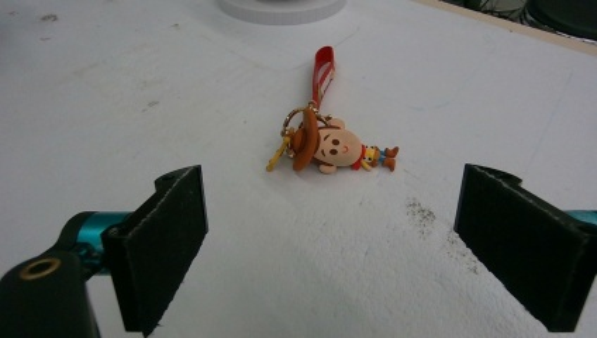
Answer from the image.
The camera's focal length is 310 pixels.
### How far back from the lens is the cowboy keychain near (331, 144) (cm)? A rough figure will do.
About 19 centimeters.

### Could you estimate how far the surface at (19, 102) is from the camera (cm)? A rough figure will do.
About 26 centimeters.

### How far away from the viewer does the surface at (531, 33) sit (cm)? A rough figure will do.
About 34 centimeters.

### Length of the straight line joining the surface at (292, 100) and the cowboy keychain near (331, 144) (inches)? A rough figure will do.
About 3 inches.

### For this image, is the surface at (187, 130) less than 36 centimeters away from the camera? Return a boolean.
True

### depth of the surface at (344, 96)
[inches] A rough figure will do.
About 10 inches.

